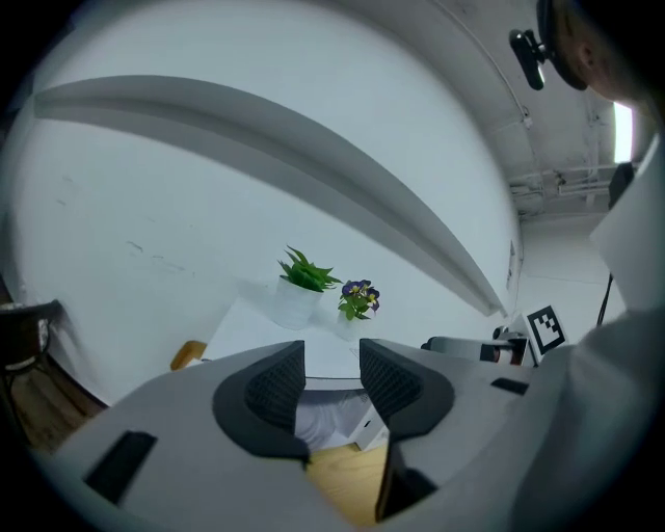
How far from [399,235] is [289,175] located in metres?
0.509

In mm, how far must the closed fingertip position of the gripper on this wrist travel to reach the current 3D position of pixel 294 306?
224

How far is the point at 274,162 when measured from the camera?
44.6 cm

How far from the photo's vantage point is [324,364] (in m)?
0.244

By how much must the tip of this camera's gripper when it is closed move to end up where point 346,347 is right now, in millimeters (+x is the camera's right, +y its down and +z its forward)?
(24, 136, 230)

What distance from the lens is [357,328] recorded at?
1.205 ft

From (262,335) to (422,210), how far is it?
64.1 centimetres

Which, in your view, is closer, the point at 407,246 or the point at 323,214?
the point at 323,214

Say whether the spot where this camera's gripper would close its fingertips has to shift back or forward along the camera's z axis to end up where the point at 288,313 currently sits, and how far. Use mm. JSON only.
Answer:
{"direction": "forward", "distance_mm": 206}

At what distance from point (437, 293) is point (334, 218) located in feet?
2.515

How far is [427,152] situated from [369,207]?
1.116ft

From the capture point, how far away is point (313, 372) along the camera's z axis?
0.694 ft

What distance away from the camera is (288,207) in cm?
47.9

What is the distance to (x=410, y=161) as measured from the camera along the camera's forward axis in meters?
0.456

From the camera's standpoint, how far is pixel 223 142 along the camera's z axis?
0.375 metres

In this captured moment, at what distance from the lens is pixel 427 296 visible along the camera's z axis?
0.792m

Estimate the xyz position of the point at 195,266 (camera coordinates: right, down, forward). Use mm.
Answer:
(-415, 1, 388)

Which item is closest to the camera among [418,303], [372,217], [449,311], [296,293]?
[296,293]

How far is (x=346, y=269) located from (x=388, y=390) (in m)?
0.513

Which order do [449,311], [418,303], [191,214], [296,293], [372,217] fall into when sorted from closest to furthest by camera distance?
[296,293]
[191,214]
[372,217]
[418,303]
[449,311]

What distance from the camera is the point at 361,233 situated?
58.6 centimetres

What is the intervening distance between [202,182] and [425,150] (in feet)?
2.649

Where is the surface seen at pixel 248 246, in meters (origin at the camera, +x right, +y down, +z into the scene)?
(-0.256, -0.060, 0.445)

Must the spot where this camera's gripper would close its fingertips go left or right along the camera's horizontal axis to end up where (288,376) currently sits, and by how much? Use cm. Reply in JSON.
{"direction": "left", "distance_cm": 3.2}

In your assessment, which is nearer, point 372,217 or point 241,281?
point 241,281

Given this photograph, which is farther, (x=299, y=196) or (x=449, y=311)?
(x=449, y=311)

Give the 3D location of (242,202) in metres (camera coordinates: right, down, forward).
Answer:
(-0.277, -0.198, 0.425)
